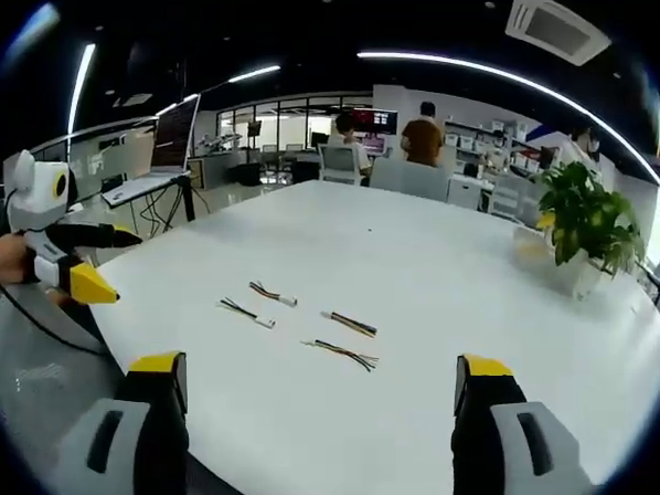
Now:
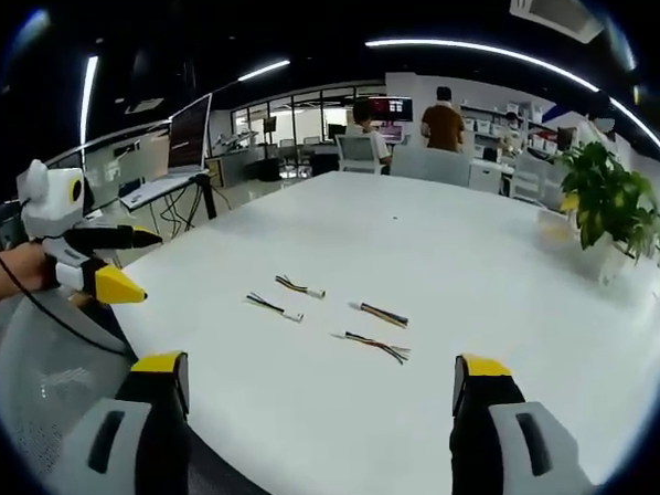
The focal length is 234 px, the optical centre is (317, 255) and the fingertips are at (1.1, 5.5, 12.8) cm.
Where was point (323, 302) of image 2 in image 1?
[295, 309]
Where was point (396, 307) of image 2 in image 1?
[366, 317]
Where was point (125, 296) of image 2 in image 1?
[98, 296]
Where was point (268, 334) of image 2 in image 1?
[241, 339]
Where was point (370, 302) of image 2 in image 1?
[340, 311]
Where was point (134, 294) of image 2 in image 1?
[106, 294]
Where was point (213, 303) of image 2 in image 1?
[188, 306]
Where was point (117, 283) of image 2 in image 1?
[91, 282]
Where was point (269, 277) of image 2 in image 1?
[243, 283]
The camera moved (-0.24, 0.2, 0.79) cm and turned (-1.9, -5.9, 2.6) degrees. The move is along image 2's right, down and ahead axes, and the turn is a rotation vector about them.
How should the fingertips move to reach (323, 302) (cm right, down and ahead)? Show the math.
Same point in image 1: (295, 309)
Lens distortion: small
Corrected for the turn = (295, 309) rotated by (1.9, 5.9, -2.6) degrees = (321, 301)
Disparity in x = 321 − 323 = -2 px, too small to triangulate
Estimated depth ≈ 32.0 cm
Right of the camera = (x − centre x) × depth / focal length = (323 − 317) × 32.0 / 234 = 0.8 cm
Down from the camera = (y − centre y) × depth / focal length = (302 − 255) × 32.0 / 234 = 6.4 cm
From the fingertips = (right, down, depth) − fingertips = (0.8, 6.4, 32.0) − (1.1, 5.5, 12.8) = (-0.3, 0.9, 19.2) cm
Would the fingertips close on that exact spot? no
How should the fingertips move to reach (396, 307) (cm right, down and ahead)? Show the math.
Same point in image 1: (366, 317)
Lens distortion: small
Corrected for the turn = (366, 317) rotated by (1.9, 5.9, -2.6) degrees = (394, 307)
Disparity in x = 394 − 396 = -2 px, too small to triangulate
Estimated depth ≈ 29.8 cm
Right of the camera ≈ 10.7 cm
Down from the camera ≈ 7.0 cm
From the fingertips = (right, down, depth) − fingertips = (10.7, 7.0, 29.8) − (1.1, 5.5, 12.8) = (9.6, 1.5, 17.0) cm
Would the fingertips close on that exact spot? no
